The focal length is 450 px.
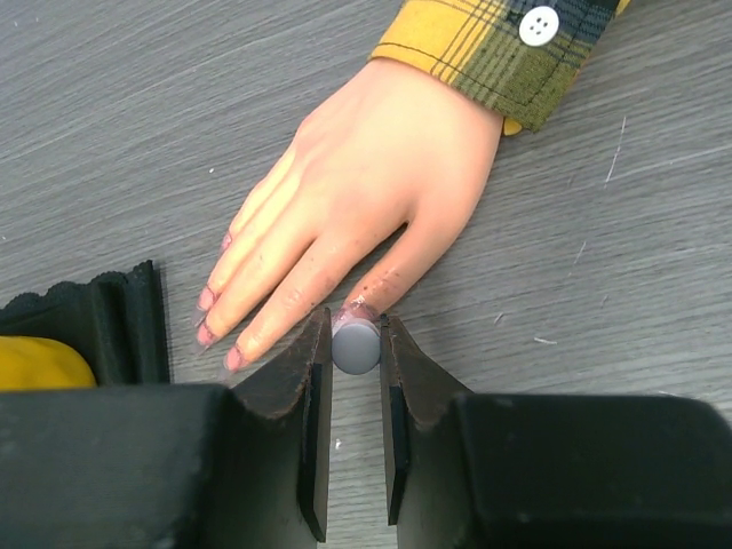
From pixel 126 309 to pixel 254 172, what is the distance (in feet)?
0.307

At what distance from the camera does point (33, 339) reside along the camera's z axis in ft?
0.715

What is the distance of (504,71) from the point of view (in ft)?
0.506

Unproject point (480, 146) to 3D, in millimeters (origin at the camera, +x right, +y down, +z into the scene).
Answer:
(42, -47, 167)

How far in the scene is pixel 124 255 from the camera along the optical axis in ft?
0.796

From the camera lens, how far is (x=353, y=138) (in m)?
0.172

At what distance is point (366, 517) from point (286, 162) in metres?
0.153

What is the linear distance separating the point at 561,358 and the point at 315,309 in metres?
0.103

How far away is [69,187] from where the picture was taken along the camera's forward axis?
0.265 meters

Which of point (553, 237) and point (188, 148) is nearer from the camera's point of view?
point (553, 237)

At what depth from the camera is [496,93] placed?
15.6 centimetres

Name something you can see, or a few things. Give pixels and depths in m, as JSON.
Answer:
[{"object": "small round grey cap", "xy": [356, 347], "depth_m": 0.131}, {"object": "yellow plaid sleeve", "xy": [503, 46], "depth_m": 0.154}]

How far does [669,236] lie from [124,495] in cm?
18.9

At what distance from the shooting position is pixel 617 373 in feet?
0.532

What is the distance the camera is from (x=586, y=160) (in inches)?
7.02

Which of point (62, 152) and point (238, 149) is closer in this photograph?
point (238, 149)

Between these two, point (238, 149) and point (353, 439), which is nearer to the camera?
point (353, 439)

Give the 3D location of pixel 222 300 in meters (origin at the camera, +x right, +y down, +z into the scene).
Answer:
(-0.065, 0.012, 0.200)
